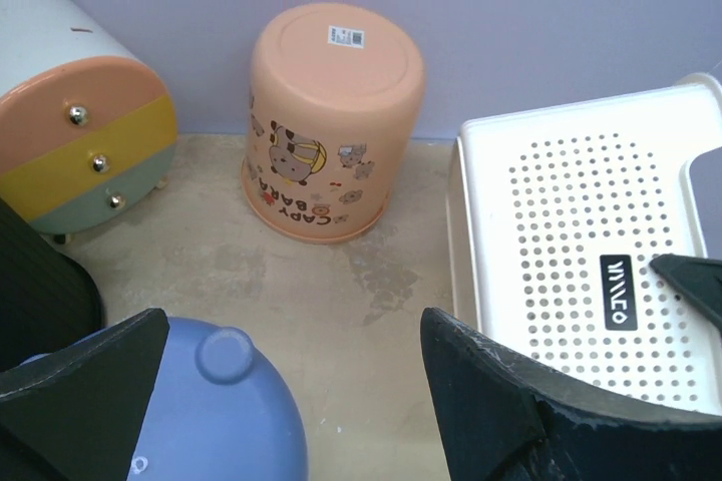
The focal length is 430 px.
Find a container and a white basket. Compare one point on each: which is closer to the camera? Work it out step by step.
Container: at (336, 95), depth: about 45.6 cm
White basket: at (569, 194), depth: about 35.0 cm
Comparison: 35.0 < 45.6
Closer: white basket
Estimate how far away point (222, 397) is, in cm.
27.1
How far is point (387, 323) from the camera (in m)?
0.600
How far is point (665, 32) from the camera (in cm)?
66.0
